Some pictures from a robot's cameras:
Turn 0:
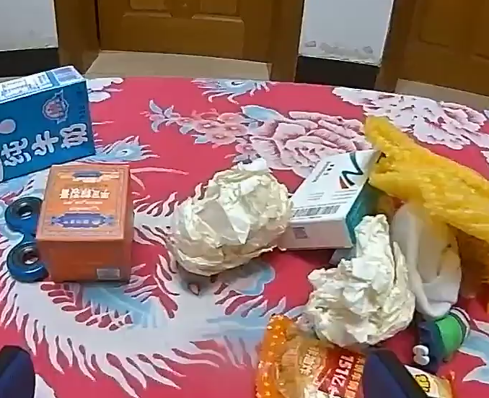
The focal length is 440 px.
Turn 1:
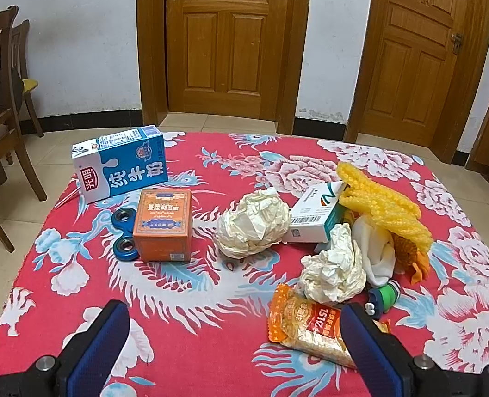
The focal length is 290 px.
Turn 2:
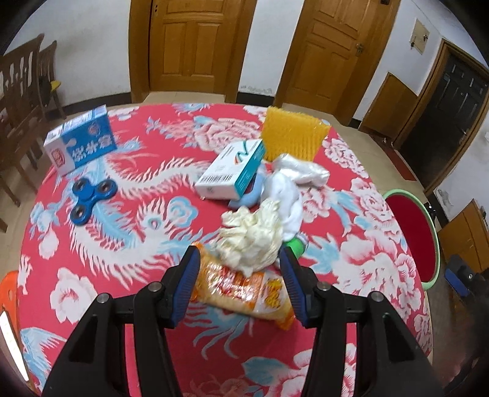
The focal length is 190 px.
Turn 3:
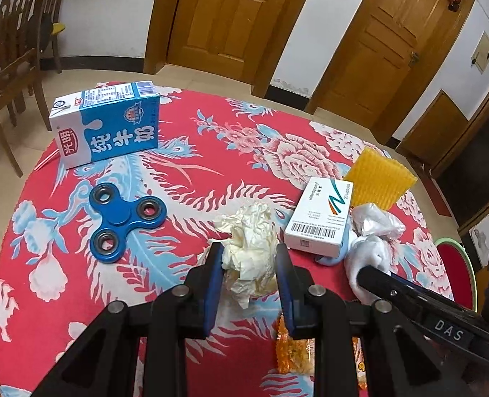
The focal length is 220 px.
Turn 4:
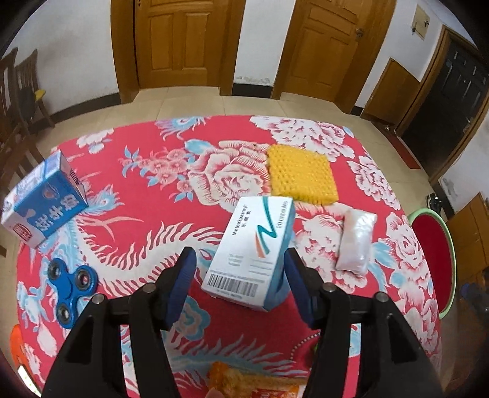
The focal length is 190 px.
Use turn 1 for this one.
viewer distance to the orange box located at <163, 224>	0.217 metres
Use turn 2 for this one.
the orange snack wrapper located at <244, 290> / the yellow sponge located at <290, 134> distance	0.186 metres
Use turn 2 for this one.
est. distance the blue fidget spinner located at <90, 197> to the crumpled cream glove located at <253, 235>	0.189 metres
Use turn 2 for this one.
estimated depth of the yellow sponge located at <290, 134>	0.222 metres
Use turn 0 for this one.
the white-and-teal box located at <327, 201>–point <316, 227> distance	0.021 metres
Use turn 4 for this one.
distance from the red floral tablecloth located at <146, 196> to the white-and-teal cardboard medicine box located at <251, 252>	0.123 metres
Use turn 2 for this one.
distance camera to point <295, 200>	0.164 metres
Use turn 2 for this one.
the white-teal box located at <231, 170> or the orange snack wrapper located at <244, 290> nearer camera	the orange snack wrapper
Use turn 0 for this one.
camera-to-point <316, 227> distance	0.243 metres
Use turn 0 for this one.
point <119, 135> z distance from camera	0.355 metres
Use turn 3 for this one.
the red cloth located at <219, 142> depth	0.254 metres
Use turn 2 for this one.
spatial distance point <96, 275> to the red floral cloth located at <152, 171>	0.141 metres
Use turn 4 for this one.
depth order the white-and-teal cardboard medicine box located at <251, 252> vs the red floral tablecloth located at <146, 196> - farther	the red floral tablecloth
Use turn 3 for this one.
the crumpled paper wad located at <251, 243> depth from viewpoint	0.108 metres
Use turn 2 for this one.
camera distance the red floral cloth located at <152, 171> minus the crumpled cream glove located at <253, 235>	0.093 metres
